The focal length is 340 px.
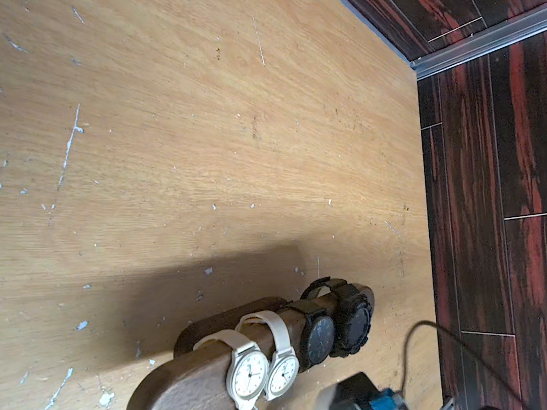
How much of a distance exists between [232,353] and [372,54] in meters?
0.575

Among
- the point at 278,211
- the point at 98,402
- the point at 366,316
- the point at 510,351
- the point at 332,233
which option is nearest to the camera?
the point at 98,402

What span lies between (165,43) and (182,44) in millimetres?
18

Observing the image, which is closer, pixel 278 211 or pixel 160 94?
pixel 160 94

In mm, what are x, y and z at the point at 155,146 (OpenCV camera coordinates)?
(-97, -45, 311)

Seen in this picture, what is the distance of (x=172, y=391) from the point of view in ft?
0.646

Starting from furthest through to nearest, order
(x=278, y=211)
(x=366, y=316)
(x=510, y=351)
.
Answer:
(x=510, y=351)
(x=278, y=211)
(x=366, y=316)

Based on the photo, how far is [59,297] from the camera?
0.810ft

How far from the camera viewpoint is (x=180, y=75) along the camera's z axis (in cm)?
33.8

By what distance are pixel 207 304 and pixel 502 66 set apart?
0.733 meters

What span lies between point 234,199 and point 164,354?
149mm

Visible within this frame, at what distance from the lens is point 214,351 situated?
224 millimetres

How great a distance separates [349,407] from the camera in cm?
23.5

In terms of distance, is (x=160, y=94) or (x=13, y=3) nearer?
(x=13, y=3)

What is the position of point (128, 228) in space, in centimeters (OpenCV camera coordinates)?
(-11.0, 1.9, 28.4)

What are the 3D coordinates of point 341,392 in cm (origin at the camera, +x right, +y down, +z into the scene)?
(5.4, 14.1, 25.3)

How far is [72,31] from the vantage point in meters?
0.283

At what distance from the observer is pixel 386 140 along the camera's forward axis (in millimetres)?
621

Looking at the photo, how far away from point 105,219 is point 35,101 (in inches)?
3.24

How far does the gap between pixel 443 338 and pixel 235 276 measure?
588mm

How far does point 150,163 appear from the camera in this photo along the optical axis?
30.5 cm

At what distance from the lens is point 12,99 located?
0.251 metres

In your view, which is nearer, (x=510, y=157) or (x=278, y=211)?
(x=278, y=211)
